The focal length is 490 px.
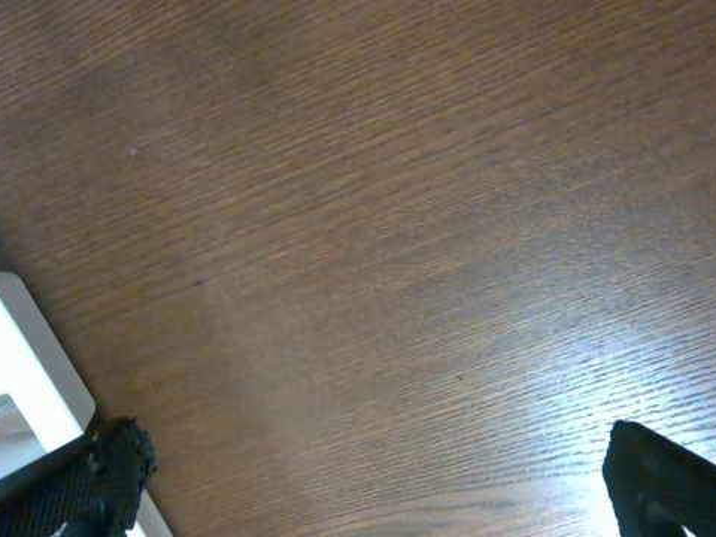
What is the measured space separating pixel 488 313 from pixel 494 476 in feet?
0.295

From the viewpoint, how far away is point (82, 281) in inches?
9.25

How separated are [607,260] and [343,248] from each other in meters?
0.122

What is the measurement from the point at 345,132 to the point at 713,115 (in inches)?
6.25

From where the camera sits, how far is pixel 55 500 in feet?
0.233

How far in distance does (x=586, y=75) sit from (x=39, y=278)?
267 millimetres

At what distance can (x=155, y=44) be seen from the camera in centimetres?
20.7

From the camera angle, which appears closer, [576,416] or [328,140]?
[328,140]

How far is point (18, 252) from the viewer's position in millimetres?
233

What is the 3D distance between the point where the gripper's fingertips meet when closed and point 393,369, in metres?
0.145

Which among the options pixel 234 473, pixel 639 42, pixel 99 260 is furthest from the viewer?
pixel 234 473

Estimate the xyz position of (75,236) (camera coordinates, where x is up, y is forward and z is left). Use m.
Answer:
(0.015, 0.230, 0.133)

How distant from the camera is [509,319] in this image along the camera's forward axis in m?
0.229

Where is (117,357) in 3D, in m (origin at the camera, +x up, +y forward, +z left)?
(-0.044, 0.244, 0.120)

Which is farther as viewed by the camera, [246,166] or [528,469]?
[528,469]

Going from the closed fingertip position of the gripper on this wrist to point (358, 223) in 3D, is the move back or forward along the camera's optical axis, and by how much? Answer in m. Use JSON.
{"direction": "forward", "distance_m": 0.126}

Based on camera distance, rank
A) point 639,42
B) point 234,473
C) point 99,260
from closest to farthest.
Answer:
point 639,42 → point 99,260 → point 234,473

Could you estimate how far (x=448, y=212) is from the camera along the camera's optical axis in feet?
0.714

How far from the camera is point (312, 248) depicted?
22.5cm

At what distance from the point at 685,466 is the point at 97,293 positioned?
0.241 m

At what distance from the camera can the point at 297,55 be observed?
20.5cm

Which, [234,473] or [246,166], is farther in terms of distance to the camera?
[234,473]

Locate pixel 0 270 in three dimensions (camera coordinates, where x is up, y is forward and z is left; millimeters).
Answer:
(-1, 235, 171)

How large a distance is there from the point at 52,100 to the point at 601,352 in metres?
0.278

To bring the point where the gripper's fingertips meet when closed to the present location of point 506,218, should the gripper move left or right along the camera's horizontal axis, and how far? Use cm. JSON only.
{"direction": "right", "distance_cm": 6.5}

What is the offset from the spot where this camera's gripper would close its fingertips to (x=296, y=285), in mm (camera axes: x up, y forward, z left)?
(26, 135, 32)

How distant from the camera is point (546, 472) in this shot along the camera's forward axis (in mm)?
248
